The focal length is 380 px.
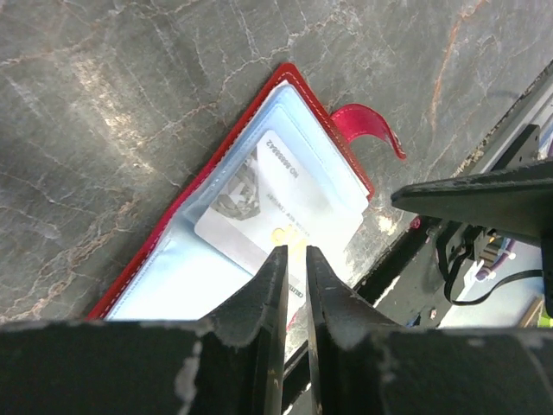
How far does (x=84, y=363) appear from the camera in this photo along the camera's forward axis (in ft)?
0.106

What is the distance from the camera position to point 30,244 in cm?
12.6

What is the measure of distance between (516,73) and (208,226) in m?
0.331

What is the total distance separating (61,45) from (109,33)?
0.015 metres

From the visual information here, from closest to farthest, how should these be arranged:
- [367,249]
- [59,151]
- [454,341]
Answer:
[454,341] < [59,151] < [367,249]

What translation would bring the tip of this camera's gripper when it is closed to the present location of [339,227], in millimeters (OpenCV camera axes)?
(28, -7, 63)

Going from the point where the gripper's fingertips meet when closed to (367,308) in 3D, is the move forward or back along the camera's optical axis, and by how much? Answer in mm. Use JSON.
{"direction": "back", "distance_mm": 62}

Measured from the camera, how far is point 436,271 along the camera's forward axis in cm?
32.7

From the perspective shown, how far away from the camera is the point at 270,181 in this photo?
0.171 metres

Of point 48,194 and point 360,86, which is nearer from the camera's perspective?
point 48,194

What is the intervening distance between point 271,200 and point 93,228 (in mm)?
74

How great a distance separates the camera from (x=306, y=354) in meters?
0.252

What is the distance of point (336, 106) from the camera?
196 millimetres

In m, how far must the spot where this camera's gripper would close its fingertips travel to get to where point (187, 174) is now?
0.055

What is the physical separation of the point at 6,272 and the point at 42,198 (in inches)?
1.03

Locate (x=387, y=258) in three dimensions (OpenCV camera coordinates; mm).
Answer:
(87, 40, 288)

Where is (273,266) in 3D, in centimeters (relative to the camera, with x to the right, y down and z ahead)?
(-0.1, 1.9, 11.9)

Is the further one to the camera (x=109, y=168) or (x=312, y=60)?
(x=312, y=60)

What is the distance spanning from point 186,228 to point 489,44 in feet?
0.910

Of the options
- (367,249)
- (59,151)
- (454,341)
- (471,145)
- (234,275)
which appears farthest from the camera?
(471,145)

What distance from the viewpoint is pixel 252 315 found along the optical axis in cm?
8.3

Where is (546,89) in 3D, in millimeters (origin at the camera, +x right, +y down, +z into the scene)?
(299, -131, 393)

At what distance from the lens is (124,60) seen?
129mm

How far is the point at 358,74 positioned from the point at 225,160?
94 millimetres

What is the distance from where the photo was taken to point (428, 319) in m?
0.334

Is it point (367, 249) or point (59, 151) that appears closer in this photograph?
point (59, 151)

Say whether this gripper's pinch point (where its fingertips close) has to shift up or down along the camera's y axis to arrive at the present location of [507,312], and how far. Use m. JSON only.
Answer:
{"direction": "down", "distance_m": 0.134}
